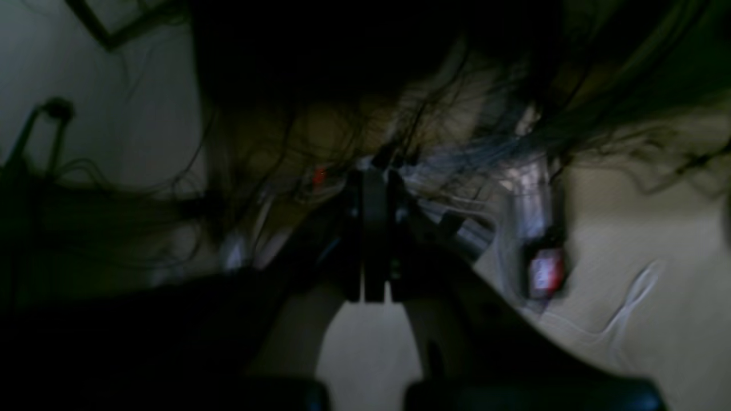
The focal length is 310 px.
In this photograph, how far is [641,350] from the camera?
0.346 meters
